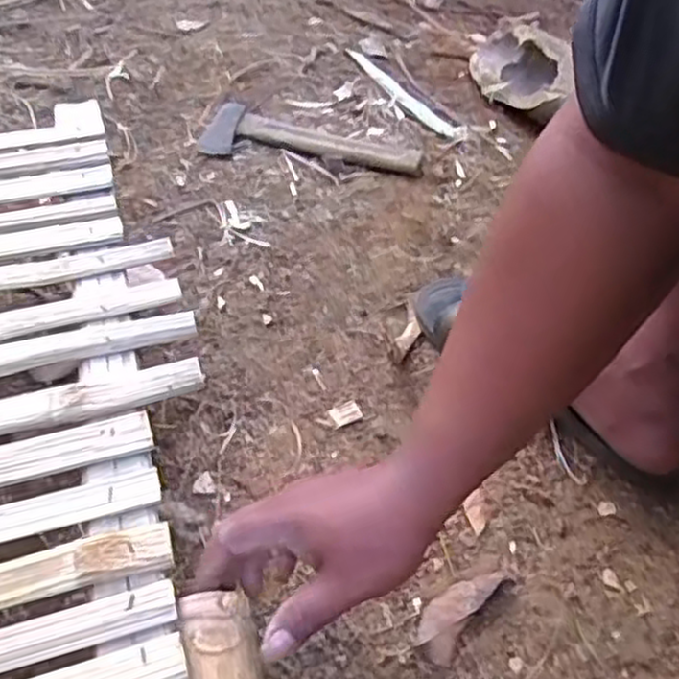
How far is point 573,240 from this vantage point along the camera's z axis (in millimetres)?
380

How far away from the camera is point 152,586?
17.45 inches

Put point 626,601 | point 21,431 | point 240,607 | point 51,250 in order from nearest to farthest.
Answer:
1. point 240,607
2. point 21,431
3. point 626,601
4. point 51,250

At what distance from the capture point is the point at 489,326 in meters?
0.399

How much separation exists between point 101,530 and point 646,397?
401 mm

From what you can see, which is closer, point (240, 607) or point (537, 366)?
point (537, 366)

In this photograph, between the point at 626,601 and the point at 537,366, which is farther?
the point at 626,601

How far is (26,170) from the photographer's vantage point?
0.707m

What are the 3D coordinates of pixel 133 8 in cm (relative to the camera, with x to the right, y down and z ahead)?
(-33.8, -54.5, 124.1)

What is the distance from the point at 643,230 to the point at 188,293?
489 mm

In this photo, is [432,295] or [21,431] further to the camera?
[432,295]

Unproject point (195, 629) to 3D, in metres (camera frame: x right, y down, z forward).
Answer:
(-0.081, 0.163, 0.436)

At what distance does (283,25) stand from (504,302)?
1007mm

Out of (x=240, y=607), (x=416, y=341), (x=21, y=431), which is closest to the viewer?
(x=240, y=607)

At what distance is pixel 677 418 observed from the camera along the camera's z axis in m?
0.585

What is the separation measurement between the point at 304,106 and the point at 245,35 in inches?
9.65

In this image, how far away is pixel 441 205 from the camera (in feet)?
2.917

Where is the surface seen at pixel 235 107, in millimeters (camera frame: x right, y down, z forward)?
(-135, -300, 983)

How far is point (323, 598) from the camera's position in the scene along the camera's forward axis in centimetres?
43.2

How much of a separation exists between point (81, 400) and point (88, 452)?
40 millimetres

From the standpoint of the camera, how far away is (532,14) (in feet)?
5.199

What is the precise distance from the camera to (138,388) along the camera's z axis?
0.530 metres

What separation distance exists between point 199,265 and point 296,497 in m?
0.404
